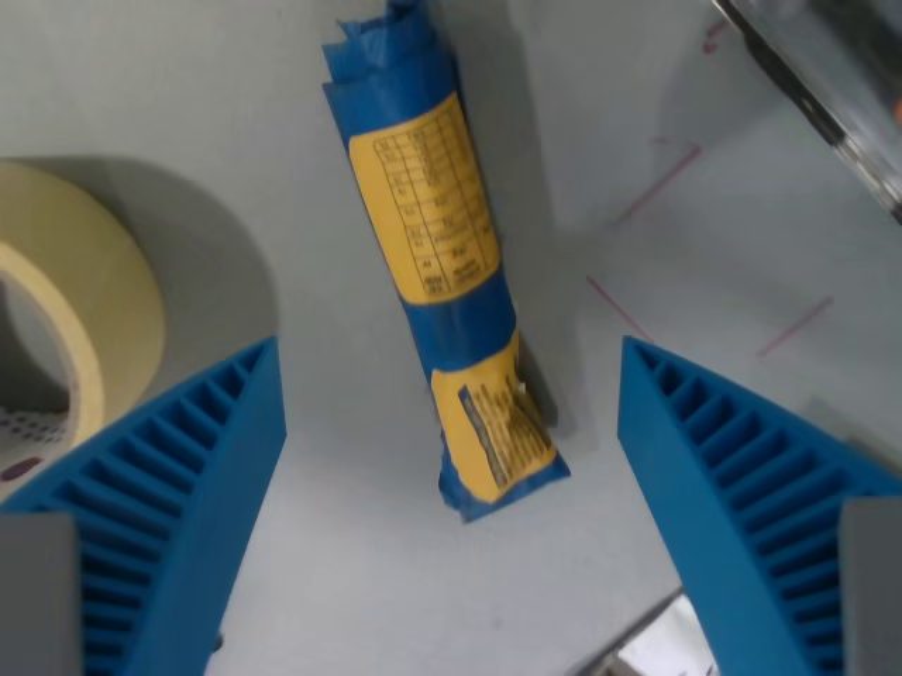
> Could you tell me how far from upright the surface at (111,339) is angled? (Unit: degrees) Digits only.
1
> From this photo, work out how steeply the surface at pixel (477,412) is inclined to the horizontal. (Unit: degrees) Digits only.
3
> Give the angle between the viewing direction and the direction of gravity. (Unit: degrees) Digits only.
24
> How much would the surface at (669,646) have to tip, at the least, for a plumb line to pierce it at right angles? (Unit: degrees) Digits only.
3
